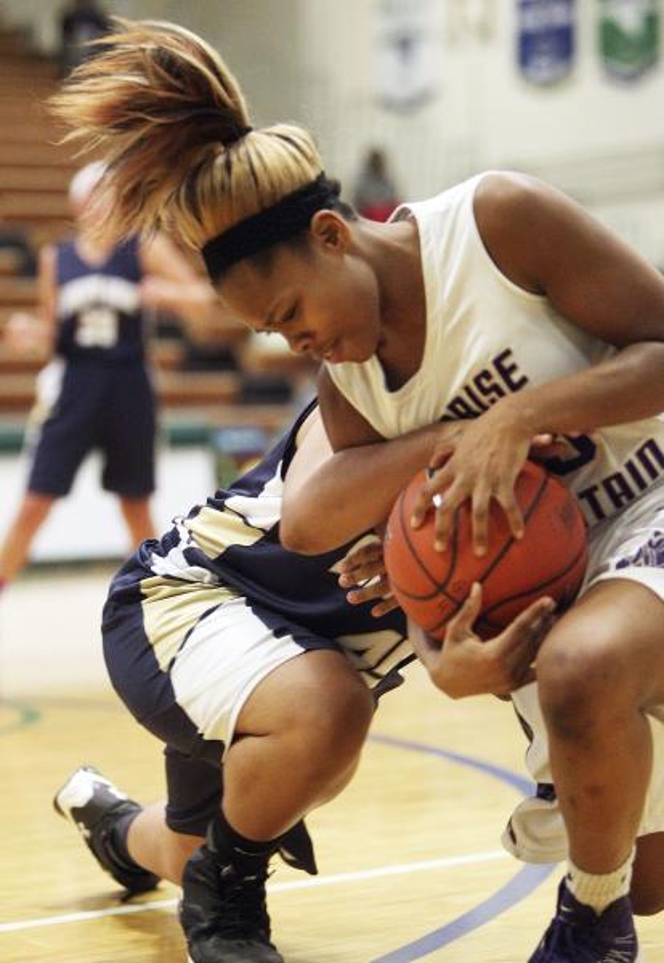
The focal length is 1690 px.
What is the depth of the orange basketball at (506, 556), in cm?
231.2
